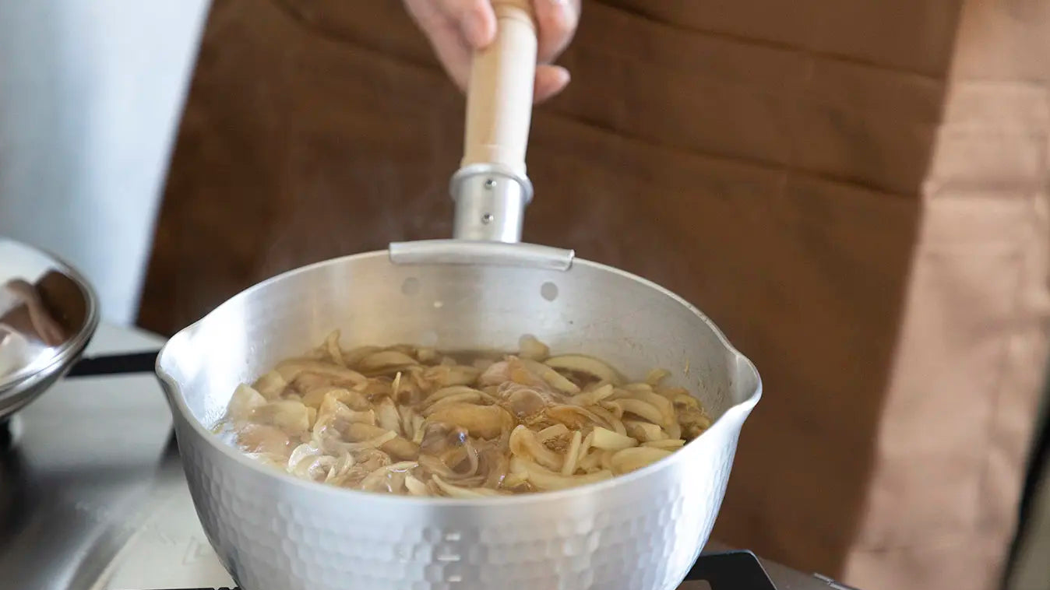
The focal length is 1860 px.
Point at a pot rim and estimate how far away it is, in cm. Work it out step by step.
Pixel: (459, 503)
Edges: (174, 409), (744, 419)
Size in the image = √((744 - 174)² + (419 - 409)²) = 570 px
Physical size ≈ 17.7 cm
Distance from the camera = focal length × physical size / size in the image = 1860 × 17.7 / 570 = 57.8 cm
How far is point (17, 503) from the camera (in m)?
0.781
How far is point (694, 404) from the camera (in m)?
0.687
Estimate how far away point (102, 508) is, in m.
0.776
